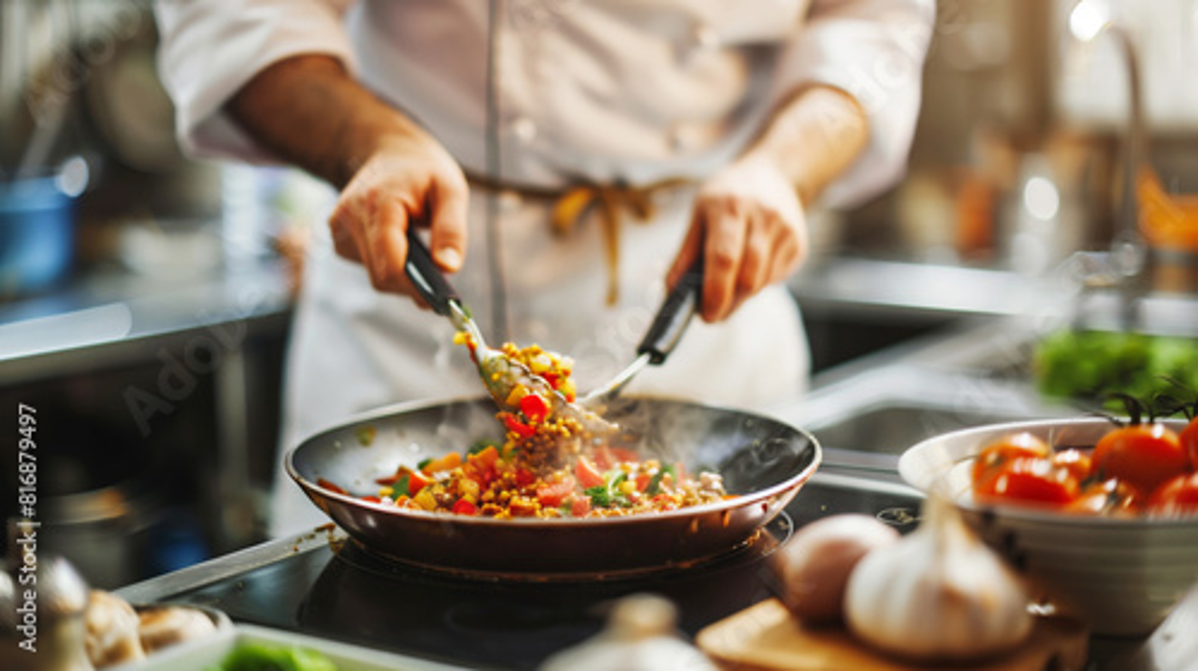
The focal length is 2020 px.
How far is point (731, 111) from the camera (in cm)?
158.4
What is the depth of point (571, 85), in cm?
151.7
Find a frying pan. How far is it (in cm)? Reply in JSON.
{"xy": [559, 540], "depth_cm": 100.3}
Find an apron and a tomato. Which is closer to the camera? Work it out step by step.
Apron: at (540, 312), depth ≈ 154.0 cm
Tomato: at (1029, 482), depth ≈ 96.2 cm
Comparison: 96.2 < 154.0
Closer: tomato
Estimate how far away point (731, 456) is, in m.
1.22
